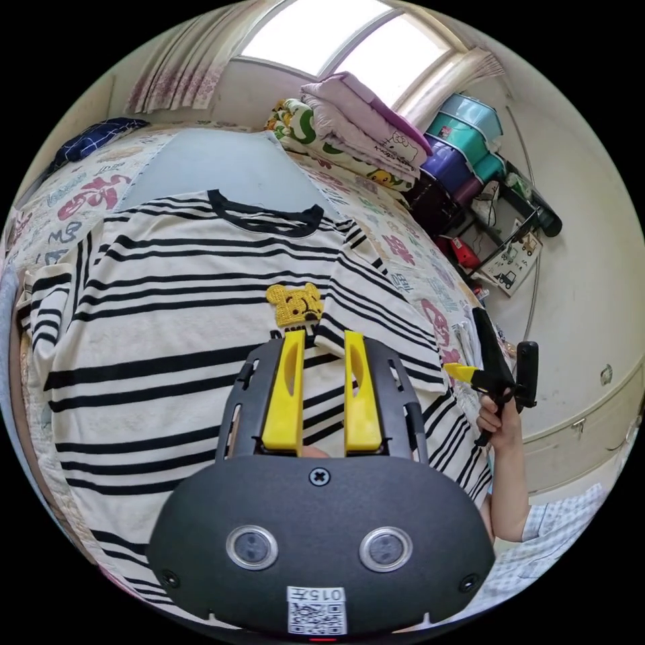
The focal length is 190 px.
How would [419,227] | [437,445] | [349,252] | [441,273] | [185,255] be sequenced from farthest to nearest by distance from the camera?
[419,227] > [441,273] > [349,252] > [437,445] > [185,255]

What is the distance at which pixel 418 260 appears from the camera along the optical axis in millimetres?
587

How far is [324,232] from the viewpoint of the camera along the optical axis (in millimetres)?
319

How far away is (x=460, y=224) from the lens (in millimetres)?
1591

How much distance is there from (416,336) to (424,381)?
0.078 metres

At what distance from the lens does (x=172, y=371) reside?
122 mm

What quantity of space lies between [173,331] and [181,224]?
15.8 centimetres

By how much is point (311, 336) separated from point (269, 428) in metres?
0.139

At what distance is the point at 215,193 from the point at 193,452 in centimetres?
34.0

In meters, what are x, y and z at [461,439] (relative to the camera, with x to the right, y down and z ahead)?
(0.242, 0.194, 0.244)

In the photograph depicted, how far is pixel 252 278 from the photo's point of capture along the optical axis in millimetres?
203

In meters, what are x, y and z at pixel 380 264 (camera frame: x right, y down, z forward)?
(0.109, -0.123, 0.340)

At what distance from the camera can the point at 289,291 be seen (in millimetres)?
210

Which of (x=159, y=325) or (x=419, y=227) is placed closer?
(x=159, y=325)

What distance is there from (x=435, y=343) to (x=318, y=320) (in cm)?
23.2

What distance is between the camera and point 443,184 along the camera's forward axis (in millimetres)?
1099

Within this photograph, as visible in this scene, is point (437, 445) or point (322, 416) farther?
point (437, 445)

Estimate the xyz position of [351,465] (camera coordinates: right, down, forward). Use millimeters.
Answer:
(8, 41, 48)

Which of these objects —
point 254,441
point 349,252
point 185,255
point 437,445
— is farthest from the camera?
point 349,252

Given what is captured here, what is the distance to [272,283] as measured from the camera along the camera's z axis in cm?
21.1

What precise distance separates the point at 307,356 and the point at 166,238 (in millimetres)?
223

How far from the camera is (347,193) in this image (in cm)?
60.1

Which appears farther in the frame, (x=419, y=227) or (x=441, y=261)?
(x=419, y=227)
